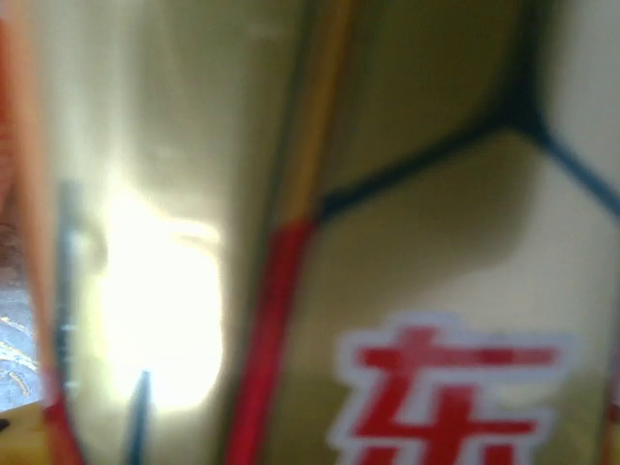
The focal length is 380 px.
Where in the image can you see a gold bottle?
[387,242]

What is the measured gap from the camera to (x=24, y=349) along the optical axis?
4.06 inches
